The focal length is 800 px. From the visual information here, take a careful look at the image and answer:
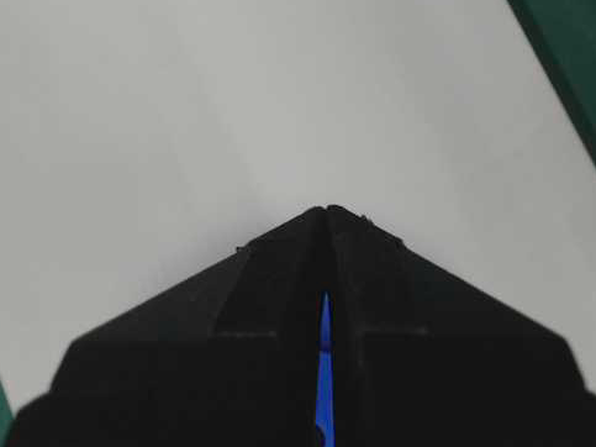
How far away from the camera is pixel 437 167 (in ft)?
0.961

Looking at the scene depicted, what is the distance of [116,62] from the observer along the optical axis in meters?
0.312

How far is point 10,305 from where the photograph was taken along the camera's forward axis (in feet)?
0.985

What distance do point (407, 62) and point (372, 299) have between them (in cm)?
21.8

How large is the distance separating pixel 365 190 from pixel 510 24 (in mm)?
84

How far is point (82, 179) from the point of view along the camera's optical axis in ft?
1.003

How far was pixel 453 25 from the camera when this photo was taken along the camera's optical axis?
0.989 ft

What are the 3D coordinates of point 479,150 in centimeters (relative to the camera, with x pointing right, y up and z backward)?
(6.7, 2.7, -29.3)

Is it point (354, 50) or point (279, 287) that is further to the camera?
point (354, 50)

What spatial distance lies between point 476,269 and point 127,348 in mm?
219

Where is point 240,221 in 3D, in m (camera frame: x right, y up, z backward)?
(-0.021, 0.001, -0.297)

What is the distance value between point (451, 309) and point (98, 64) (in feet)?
0.818

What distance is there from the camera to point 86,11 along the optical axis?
317mm

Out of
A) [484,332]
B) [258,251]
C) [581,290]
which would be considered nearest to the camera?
[484,332]

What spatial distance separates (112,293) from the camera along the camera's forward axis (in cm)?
29.7

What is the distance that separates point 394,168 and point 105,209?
0.357 feet

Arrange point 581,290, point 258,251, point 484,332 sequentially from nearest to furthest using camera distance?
point 484,332 → point 258,251 → point 581,290

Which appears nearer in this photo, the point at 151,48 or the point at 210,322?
the point at 210,322

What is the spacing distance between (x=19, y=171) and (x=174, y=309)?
23.4cm

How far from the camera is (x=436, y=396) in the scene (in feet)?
0.244

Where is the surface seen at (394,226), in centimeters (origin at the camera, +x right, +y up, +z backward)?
(3.5, -0.1, -29.1)

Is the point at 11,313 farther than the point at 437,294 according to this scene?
Yes

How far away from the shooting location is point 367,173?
0.969ft
